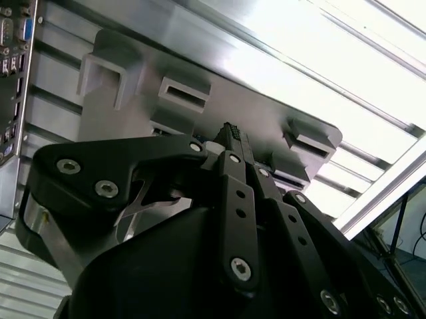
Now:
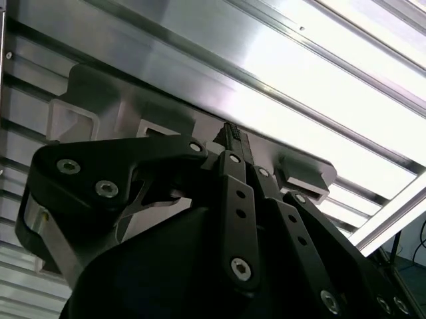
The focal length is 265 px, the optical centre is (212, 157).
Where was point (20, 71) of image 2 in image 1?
[49, 37]
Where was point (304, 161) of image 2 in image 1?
[311, 124]
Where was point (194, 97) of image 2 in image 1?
[210, 61]
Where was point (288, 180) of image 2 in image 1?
[297, 138]
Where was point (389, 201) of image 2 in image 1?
[391, 165]
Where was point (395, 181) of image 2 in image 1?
[396, 145]
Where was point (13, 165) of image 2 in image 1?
[36, 132]
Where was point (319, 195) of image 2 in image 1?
[326, 153]
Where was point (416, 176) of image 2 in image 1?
[416, 140]
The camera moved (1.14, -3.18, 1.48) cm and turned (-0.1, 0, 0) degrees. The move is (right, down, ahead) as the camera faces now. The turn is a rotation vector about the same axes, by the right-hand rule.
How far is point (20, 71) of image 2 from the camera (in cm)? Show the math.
In image 1: (49, 37)
Lens distortion: small
With the camera's turn undone = (49, 37) rotated by (0.1, 0, 0) degrees = (49, 36)
Shift in y = 36 - 71 = -35 px
Pixels from centre = 36 - 157 = -121 px
Depth = (focal length * move down - pixels from centre * move ahead) / shift = (265 * (-3.18) - (-121) * 1.48) / (-35) = (-842.7 - (-179.08)) / (-35) = -663.62 / (-35) = 19.0 cm
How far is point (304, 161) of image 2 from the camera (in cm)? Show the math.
In image 1: (311, 124)
Lens distortion: small
With the camera's turn undone = (311, 124) rotated by (0.1, 0, 0) degrees = (311, 124)
Shift in y = 124 - 161 = -37 px
Pixels from centre = 124 - 157 = -33 px
Depth = (focal length * move down - pixels from centre * move ahead) / shift = (265 * (-3.18) - (-33) * 1.48) / (-37) = (-842.7 - (-48.84)) / (-37) = -793.86 / (-37) = 21.5 cm
